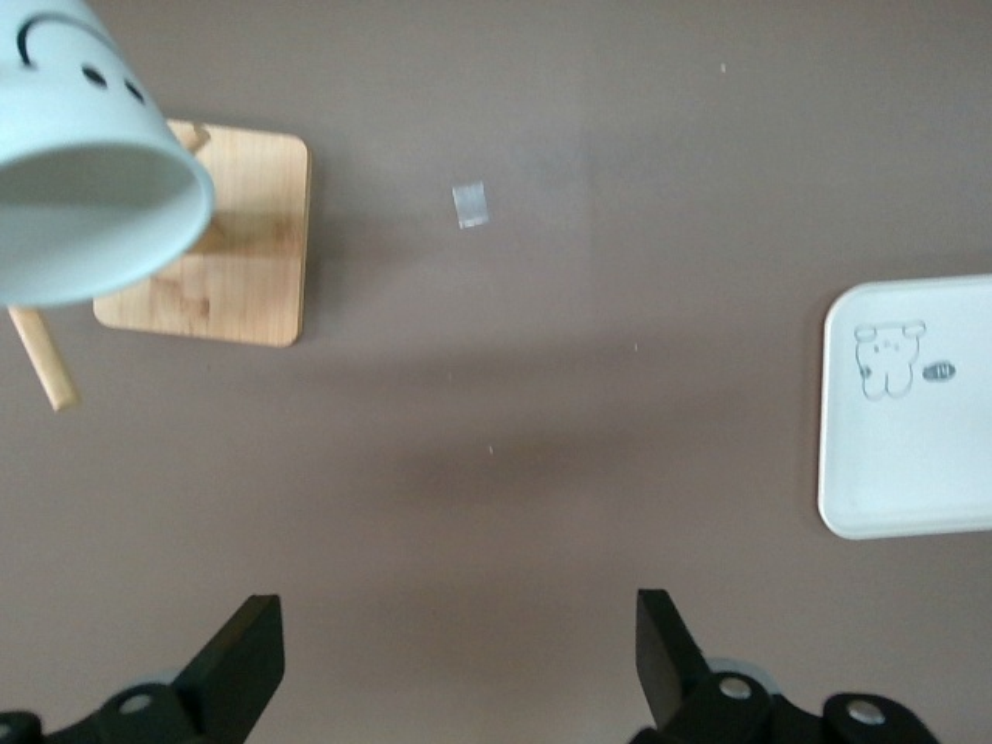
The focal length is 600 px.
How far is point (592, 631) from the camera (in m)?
0.54
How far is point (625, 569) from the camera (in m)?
0.53
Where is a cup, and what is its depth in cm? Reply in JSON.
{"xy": [86, 186], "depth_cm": 24.6}
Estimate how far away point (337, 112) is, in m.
0.46
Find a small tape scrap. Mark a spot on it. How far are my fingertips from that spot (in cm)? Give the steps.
Where the fingertips would meet: pixel (463, 605), depth ≈ 16.4 cm
Small tape scrap: pixel (470, 205), depth ≈ 47.2 cm
Forward = object depth - fingertip depth = 47.2 - 16.4 = 30.8 cm
Right of the fingertips ≈ -1.4 cm
Down from the fingertips ≈ -19.8 cm
Distance = sqrt(forward^2 + right^2 + down^2) = sqrt(30.8^2 + (-1.4)^2 + (-19.8)^2) = 36.6 cm
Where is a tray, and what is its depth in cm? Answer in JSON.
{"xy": [915, 434], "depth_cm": 51.1}
